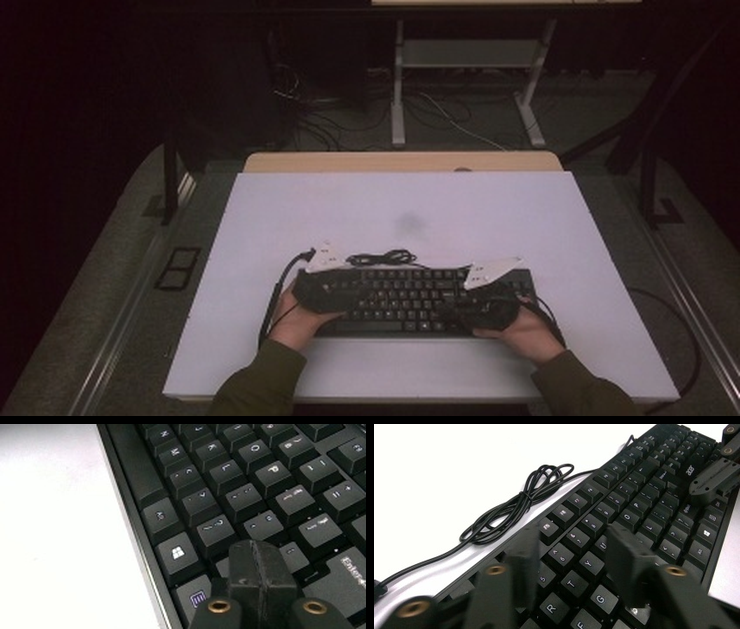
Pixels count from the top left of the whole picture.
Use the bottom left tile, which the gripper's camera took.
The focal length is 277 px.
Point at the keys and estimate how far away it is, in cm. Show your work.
Pixel: (260, 459)
Edges: (241, 464), (268, 448)
Apparent span = √((268 − 241)² + (464 − 448)²) = 31 px
True span ≈ 1.7 cm
Depth = focal length × true span ÷ apparent span = 277 × 1.7 ÷ 31 = 15.2 cm
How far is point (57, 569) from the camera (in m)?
0.148
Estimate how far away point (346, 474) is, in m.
0.131
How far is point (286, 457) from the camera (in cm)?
13.9
